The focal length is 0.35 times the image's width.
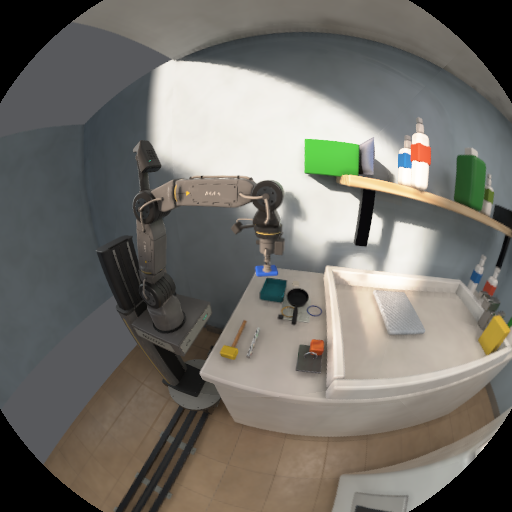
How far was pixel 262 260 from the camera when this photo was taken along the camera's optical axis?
1268 mm

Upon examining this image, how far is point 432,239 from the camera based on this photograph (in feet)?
2.70

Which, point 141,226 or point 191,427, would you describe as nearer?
point 141,226

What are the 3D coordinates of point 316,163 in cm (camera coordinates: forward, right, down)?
(76.4, 29.5, -45.2)

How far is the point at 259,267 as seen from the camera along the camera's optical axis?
0.50 m

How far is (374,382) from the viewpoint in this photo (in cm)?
36.0

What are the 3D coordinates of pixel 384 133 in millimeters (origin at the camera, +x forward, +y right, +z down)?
(684, 751, -716)

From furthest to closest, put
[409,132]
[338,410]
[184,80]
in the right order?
[184,80] → [409,132] → [338,410]

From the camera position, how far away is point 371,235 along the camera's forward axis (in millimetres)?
974

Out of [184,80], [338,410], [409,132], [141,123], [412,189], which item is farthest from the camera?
[141,123]

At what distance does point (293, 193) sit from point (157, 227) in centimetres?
79.6

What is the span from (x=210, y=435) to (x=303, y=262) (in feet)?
4.78

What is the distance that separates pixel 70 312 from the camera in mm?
1415

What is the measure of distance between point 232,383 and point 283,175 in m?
1.05

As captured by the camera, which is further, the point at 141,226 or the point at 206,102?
the point at 206,102

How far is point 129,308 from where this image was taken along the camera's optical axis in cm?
65.1

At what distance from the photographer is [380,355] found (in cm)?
52.1

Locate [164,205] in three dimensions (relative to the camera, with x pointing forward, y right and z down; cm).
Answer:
(42.7, -24.6, -13.6)

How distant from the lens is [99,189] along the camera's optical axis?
57.63 inches

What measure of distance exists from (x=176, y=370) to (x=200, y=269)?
83.6 centimetres

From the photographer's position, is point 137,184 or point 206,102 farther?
point 137,184

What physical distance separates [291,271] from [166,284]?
0.78 metres

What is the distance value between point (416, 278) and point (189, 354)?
78.12 inches
